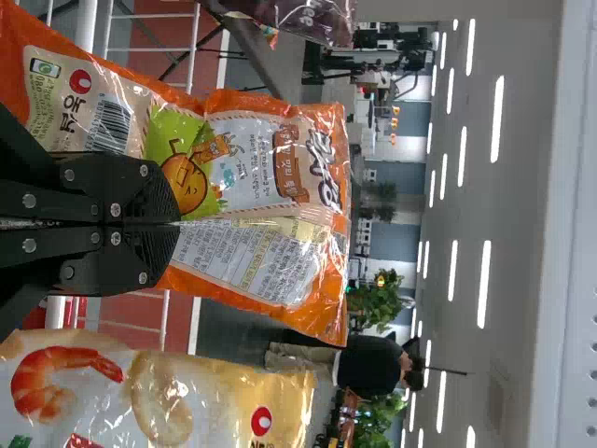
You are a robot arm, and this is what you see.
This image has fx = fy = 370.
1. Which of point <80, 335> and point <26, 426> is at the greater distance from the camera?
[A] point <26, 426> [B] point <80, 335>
B
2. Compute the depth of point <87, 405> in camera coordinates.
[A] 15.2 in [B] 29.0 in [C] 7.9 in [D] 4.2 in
C
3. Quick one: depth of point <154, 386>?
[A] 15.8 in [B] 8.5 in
B
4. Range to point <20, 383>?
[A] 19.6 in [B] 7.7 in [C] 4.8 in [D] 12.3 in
B
